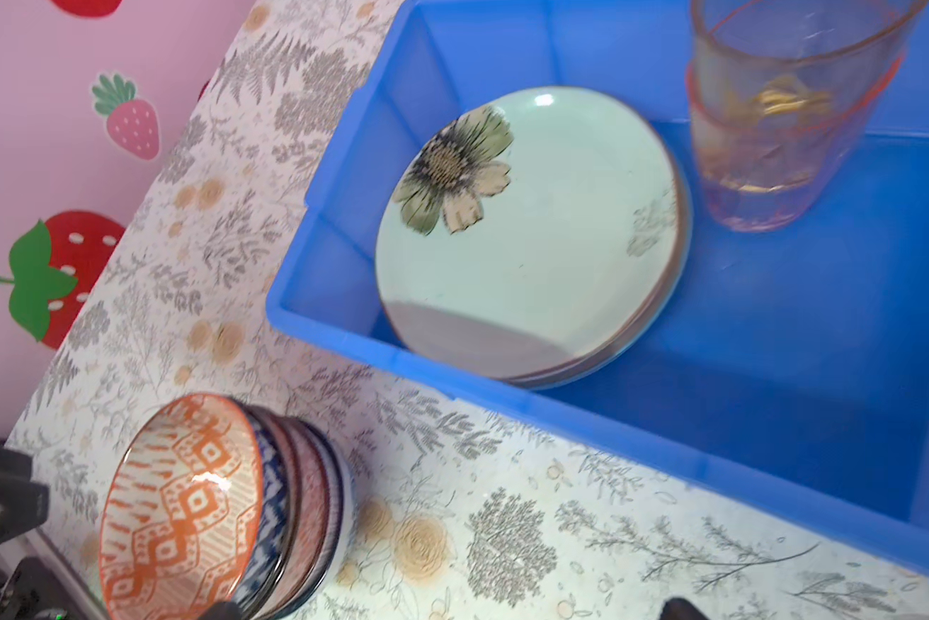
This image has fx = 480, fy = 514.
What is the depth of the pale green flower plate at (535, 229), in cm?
32.9
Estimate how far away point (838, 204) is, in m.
0.275
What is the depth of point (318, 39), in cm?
53.4
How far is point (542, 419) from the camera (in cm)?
21.0
